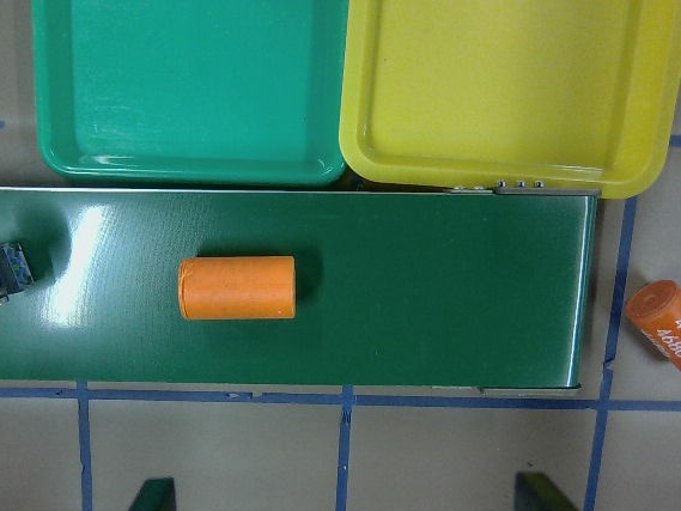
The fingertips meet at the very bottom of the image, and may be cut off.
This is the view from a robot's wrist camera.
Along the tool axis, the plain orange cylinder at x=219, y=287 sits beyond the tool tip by 23 centimetres.
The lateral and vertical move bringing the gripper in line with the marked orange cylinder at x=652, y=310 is 29 centimetres right and 0 centimetres up.
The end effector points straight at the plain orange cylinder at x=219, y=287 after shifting 7 centimetres left and 3 centimetres up.
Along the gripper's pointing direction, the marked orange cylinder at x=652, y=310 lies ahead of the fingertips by 31 centimetres.
